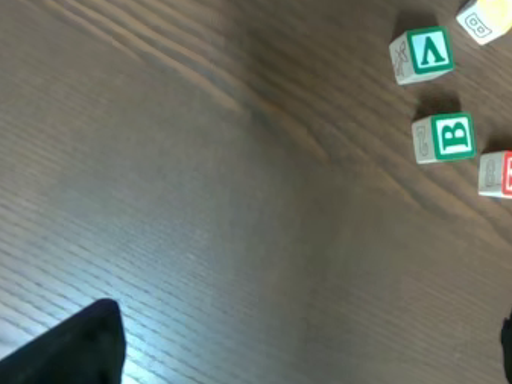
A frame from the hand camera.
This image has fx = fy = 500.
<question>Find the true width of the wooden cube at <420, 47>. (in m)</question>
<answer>around 0.040 m</answer>
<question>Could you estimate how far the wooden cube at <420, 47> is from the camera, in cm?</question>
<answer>around 32.6 cm</answer>
